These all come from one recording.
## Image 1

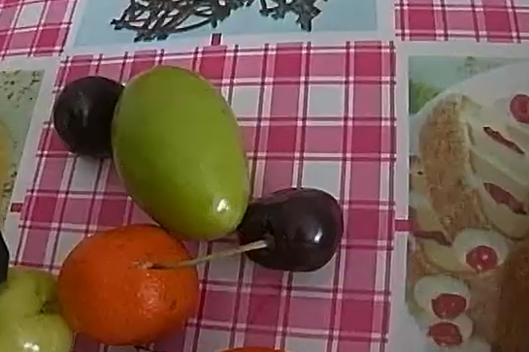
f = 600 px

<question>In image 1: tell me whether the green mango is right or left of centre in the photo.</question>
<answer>left</answer>
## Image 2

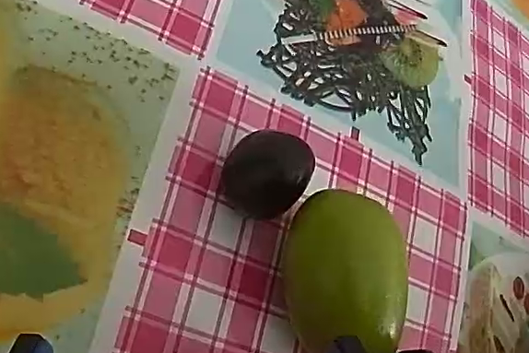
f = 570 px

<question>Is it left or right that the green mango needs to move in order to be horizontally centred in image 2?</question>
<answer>left</answer>
